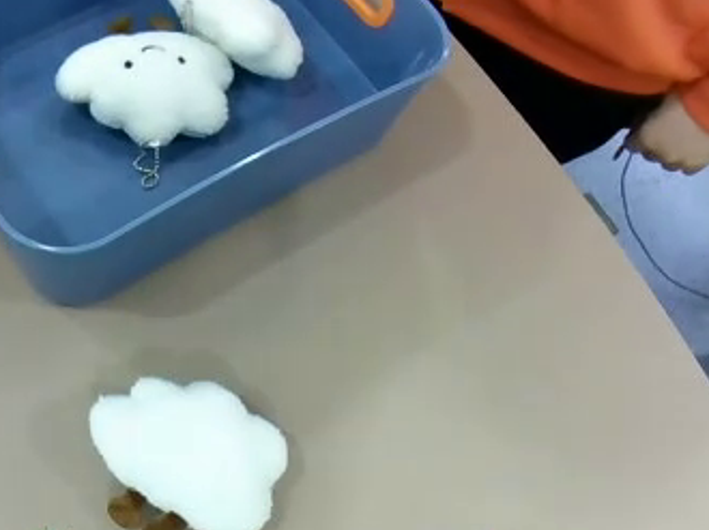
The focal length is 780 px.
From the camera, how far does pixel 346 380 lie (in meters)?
0.449

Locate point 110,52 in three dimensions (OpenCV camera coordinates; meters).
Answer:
(-0.138, -0.127, 0.429)

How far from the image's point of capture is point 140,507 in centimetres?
36.9

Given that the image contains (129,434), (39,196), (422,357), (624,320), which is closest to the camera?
(129,434)

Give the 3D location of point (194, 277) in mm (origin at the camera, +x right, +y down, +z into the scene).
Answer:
(-93, 7, 447)

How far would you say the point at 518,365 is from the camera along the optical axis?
1.599 feet

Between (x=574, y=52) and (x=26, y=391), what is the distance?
49.9cm

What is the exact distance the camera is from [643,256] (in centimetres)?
173.5

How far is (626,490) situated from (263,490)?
0.250 m

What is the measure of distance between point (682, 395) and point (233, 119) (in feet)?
1.189

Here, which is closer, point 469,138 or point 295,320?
point 295,320

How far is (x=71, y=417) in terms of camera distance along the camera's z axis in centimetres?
39.4

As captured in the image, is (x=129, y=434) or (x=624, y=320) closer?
(x=129, y=434)

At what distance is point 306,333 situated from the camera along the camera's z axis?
1.489 feet

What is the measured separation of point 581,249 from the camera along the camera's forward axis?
0.539 metres

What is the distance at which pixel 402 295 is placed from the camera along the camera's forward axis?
482mm

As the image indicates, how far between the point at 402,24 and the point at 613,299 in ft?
0.772

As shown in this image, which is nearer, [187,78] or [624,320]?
[187,78]

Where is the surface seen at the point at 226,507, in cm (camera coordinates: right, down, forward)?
(-6.2, 11.9, 36.4)

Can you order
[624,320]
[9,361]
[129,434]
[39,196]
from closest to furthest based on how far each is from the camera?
[129,434]
[9,361]
[39,196]
[624,320]

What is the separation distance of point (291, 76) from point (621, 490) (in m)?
0.338

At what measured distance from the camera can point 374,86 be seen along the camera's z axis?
0.522m

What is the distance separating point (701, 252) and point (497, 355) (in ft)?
4.997
